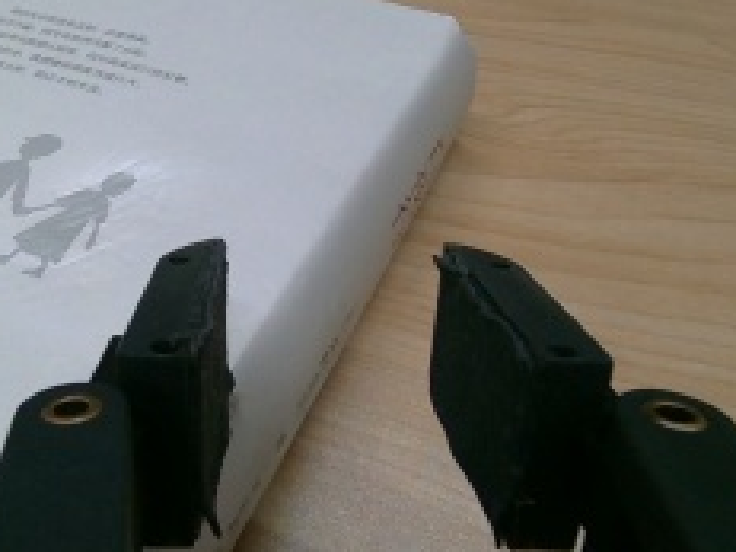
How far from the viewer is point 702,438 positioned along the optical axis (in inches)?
2.76

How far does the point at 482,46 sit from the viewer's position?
0.883ft

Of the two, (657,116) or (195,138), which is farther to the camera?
(657,116)

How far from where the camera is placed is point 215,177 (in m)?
0.146

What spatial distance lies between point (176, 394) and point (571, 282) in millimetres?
138

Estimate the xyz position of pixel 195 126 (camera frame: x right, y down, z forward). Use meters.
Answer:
(-0.040, -0.035, 0.157)

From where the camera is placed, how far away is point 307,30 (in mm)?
189

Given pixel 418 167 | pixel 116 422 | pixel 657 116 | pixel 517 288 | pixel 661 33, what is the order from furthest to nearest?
pixel 661 33 > pixel 657 116 > pixel 418 167 > pixel 517 288 > pixel 116 422

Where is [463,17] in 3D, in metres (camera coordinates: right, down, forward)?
(0.037, -0.104, 0.285)

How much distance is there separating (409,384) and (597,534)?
8.6 cm

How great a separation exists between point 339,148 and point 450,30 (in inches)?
2.43

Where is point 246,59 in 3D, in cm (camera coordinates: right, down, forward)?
(-3.2, -5.6, 17.7)

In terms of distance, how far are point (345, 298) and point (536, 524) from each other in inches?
2.87

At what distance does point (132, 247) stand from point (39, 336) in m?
0.025

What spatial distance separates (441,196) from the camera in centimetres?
20.7

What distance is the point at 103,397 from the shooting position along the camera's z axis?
0.068 meters

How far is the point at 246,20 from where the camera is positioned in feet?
0.624

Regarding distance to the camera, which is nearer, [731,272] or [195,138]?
[195,138]

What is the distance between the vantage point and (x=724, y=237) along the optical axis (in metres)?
0.203

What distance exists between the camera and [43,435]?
0.202ft

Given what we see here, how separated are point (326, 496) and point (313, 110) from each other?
87 mm

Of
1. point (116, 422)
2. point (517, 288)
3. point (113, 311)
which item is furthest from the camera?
point (113, 311)
